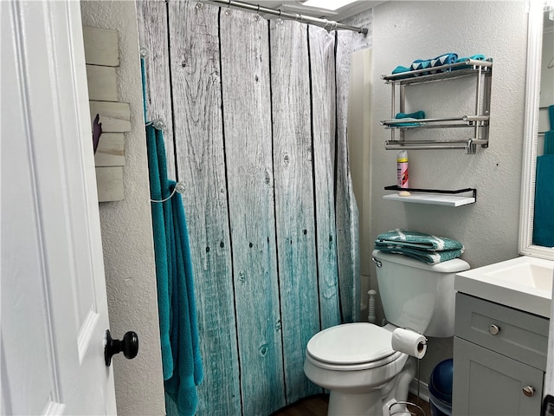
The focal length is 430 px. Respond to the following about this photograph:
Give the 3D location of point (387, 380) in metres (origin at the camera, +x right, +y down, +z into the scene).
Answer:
(0.46, 0.73, 1.80)

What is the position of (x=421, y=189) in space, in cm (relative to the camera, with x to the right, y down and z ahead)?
(71, -9, 210)

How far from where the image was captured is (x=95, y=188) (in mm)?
801

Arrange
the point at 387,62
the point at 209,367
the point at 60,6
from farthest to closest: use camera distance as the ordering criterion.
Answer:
the point at 387,62
the point at 209,367
the point at 60,6

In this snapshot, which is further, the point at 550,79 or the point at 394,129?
the point at 394,129

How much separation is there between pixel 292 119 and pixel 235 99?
0.33m

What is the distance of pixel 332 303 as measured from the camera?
232 centimetres

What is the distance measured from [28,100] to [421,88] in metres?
1.95

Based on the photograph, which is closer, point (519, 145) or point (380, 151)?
point (519, 145)

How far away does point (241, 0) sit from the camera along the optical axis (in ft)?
7.25

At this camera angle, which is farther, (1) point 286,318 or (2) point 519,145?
(1) point 286,318

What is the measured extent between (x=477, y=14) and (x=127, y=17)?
1.54 meters

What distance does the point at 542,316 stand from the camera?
129 centimetres

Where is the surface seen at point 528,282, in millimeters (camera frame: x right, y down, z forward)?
(936, 279, 1596)

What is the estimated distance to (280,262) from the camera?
210 centimetres

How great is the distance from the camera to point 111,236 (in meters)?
0.97

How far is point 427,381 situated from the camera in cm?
224

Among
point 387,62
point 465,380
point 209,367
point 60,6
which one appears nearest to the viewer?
point 60,6

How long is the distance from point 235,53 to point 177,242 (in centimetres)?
96

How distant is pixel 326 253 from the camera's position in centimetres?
226

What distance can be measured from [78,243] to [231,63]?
1369 millimetres

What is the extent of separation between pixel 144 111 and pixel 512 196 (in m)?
1.51

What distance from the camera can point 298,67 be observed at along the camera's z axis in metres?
2.06
